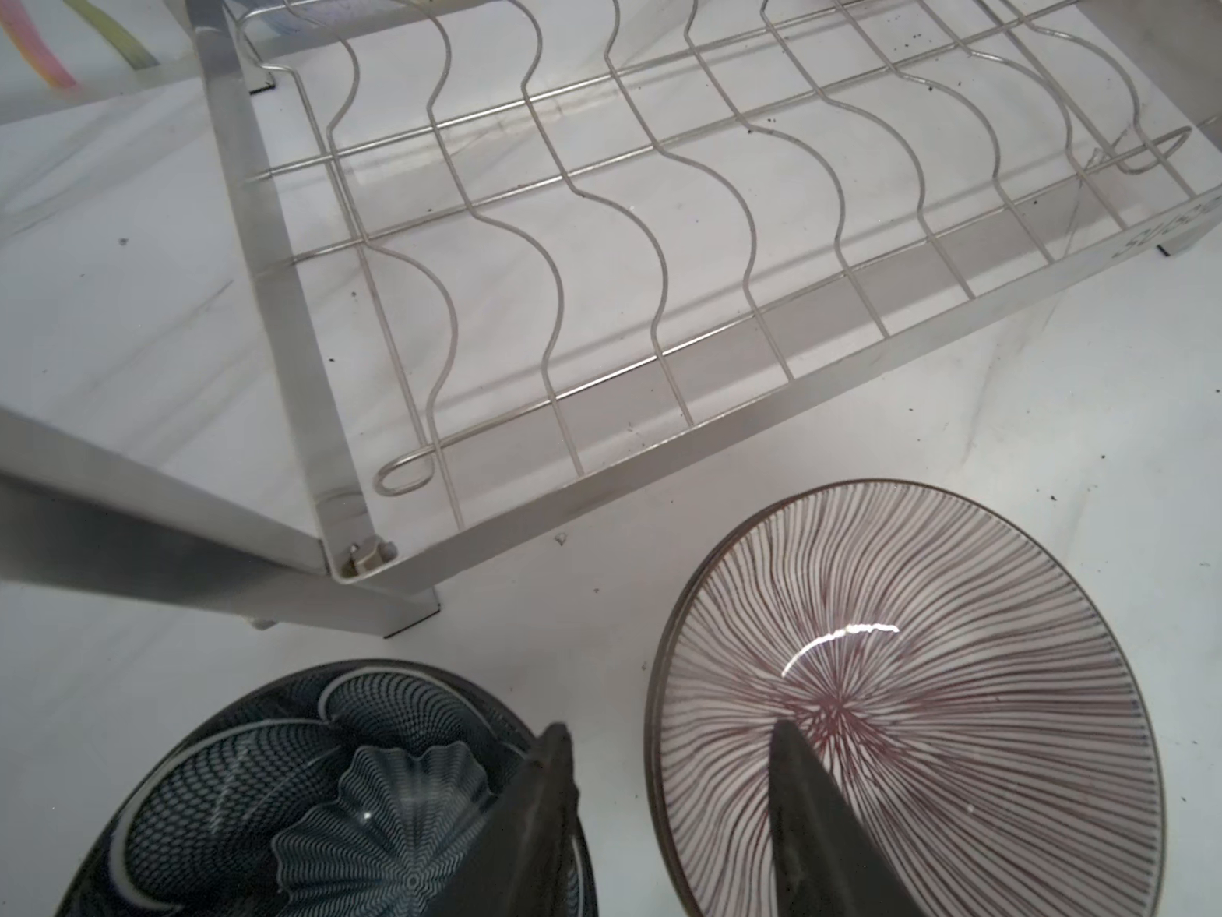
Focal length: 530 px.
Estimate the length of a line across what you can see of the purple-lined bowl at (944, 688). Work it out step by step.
Physical size ≈ 11.7 cm
Edge pixels: (646, 707), (1144, 707)
Apparent size = 1144 − 646 = 498 px
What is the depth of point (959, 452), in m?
0.22
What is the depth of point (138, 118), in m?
0.25
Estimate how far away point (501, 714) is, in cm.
12.5
